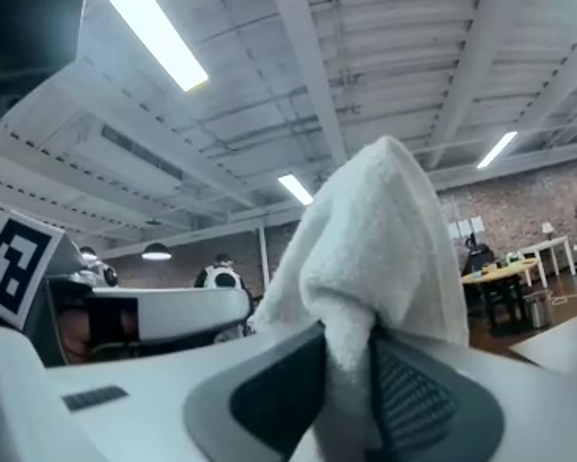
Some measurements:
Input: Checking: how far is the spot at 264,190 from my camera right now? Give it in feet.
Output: 15.5
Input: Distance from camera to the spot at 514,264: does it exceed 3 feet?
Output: yes
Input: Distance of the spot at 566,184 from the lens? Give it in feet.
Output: 9.4
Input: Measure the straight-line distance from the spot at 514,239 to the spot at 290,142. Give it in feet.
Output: 15.1
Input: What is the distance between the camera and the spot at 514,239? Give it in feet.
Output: 10.9
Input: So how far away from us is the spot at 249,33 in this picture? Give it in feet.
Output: 5.2
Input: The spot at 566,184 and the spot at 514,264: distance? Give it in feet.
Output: 13.0
